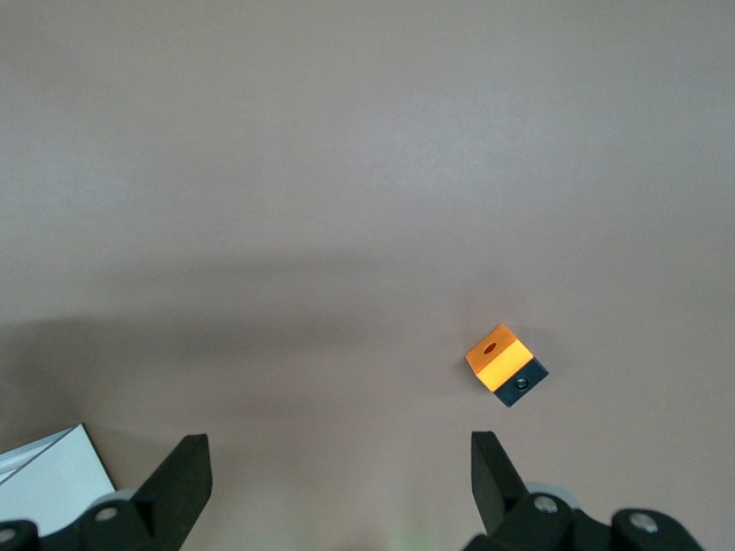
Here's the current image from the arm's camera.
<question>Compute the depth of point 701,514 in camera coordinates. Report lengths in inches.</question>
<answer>27.0</answer>
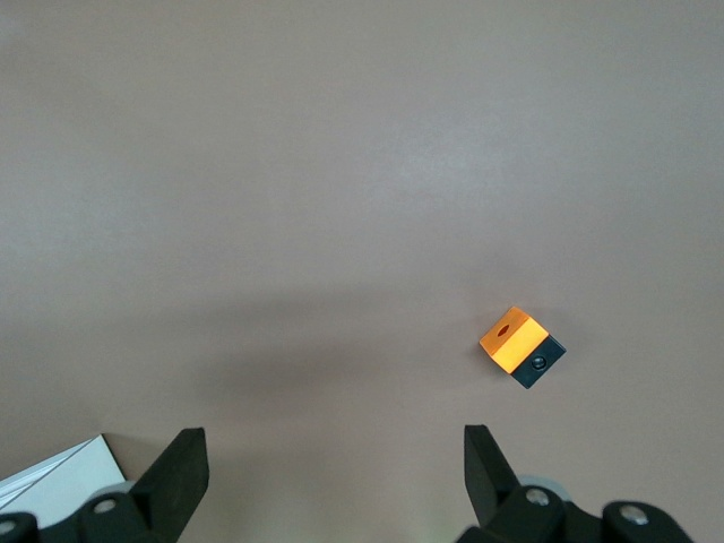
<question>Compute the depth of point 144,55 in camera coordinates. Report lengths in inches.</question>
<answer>23.4</answer>
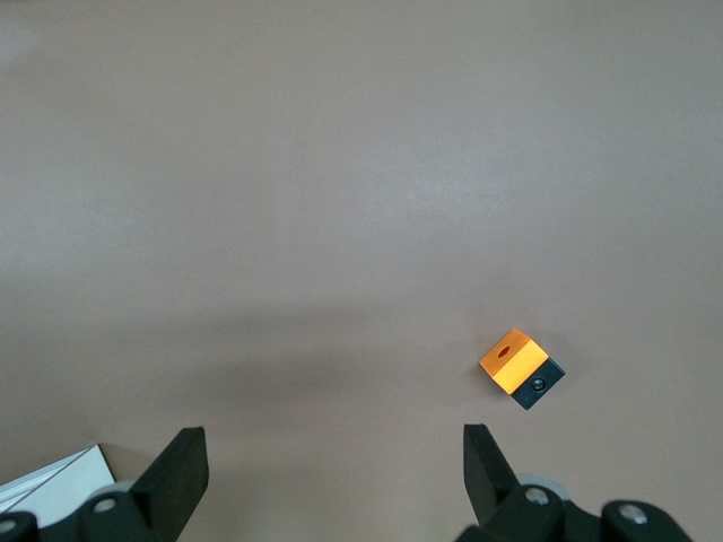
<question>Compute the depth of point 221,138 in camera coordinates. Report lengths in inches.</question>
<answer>24.3</answer>
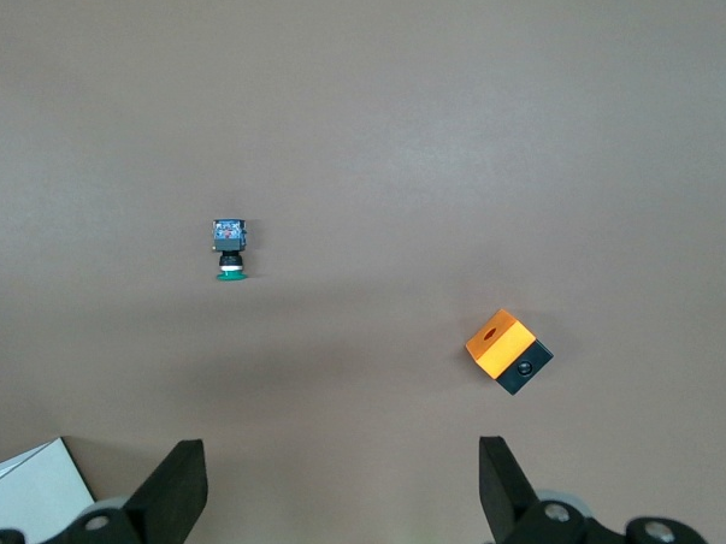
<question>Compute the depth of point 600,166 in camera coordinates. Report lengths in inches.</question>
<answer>23.4</answer>
